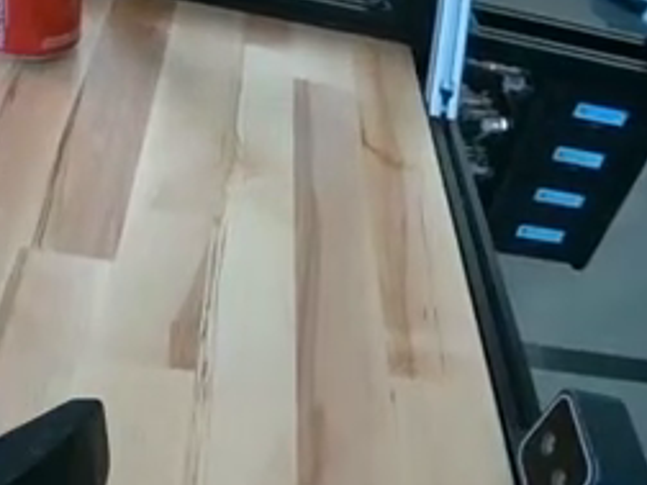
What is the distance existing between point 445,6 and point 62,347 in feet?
1.261

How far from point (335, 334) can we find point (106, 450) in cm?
29.4

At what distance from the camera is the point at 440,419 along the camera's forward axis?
371 millimetres

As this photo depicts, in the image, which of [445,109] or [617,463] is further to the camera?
[445,109]

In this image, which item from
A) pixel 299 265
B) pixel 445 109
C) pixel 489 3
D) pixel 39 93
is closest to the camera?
pixel 299 265

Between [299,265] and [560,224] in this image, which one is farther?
[560,224]

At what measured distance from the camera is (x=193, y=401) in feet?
1.143

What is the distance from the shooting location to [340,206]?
0.485 m

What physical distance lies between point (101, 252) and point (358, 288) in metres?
0.129

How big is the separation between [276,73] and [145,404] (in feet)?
1.023

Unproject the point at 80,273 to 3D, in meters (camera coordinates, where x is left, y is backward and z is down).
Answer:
(0.114, -0.393, 0.015)

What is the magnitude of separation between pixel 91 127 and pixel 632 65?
1.511 ft

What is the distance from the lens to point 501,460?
36.1 cm

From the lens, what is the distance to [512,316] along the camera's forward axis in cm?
43.9

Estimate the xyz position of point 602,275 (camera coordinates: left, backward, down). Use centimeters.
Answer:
(-69.9, -206.6, 8.4)

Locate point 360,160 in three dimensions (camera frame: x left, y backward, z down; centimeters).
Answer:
(-2.4, -52.8, -5.1)

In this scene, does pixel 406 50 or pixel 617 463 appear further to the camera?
pixel 406 50

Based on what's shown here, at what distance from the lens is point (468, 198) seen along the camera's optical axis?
1.713 ft

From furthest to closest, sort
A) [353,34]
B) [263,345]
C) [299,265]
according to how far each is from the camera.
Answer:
[353,34]
[299,265]
[263,345]

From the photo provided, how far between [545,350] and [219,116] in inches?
55.62

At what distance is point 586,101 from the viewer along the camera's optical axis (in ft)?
2.334

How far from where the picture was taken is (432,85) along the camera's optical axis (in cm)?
60.4

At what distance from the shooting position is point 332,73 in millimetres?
610
